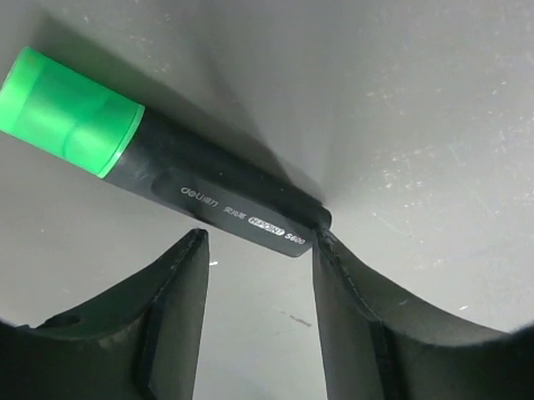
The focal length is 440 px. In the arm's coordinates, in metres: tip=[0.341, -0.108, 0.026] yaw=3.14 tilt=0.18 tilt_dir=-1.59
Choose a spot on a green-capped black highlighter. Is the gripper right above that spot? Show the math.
Green-capped black highlighter: pixel (51, 107)
Where the gripper would land: (258, 236)
Gap right in the picture ≈ -0.052 m
Gap up in the picture ≈ 0.054 m
Picture right, in the arm's axes = (cos(yaw), sin(yaw)) = (cos(3.14), sin(3.14)) = (-1.000, 0.002)
Picture up, in the arm's axes = (-sin(yaw), cos(yaw)) = (-0.002, -1.000)
Move = gap right × picture right + gap up × picture up = -0.052 × (-1.000, 0.002) + 0.054 × (-0.002, -1.000) = (0.052, -0.054) m
Target = tip + move = (0.341, -0.108) + (0.052, -0.054) = (0.393, -0.162) m
Length of the move = √(0.052² + (-0.054)²) = 0.075 m
Lined up (within 0.02 m)? 0.075 ≥ 0.02, so no
